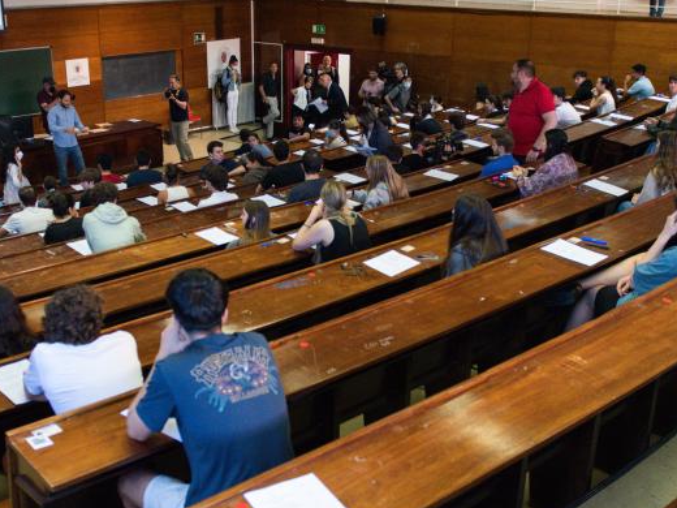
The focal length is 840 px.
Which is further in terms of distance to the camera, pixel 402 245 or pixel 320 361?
pixel 402 245

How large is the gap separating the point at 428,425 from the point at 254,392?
580 mm

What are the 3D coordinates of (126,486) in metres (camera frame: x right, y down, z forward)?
(-0.73, 0.80, 2.86)

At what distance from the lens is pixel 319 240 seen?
195 inches

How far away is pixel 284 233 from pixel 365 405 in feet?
8.02

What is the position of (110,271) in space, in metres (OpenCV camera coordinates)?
(-1.42, 0.11, 5.15)

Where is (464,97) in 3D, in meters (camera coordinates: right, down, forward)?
(1.96, -2.46, 13.19)

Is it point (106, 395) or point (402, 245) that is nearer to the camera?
point (106, 395)

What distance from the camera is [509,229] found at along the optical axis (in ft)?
17.3

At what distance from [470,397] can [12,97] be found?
11219 mm

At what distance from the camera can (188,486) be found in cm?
271

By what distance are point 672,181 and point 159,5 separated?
10.3m

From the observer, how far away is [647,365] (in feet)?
10.3

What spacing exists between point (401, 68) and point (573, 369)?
10.7 meters

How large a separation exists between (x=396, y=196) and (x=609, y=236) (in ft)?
6.19

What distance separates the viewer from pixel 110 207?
575 centimetres

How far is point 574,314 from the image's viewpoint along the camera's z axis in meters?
4.54

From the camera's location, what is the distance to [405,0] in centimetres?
1554

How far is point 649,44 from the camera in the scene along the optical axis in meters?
11.4

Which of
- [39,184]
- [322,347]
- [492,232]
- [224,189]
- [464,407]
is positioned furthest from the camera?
[39,184]

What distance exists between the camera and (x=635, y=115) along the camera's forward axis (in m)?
8.99

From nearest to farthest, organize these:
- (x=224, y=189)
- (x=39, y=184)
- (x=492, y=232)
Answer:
(x=492, y=232) → (x=224, y=189) → (x=39, y=184)

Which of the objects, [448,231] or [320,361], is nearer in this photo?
[320,361]
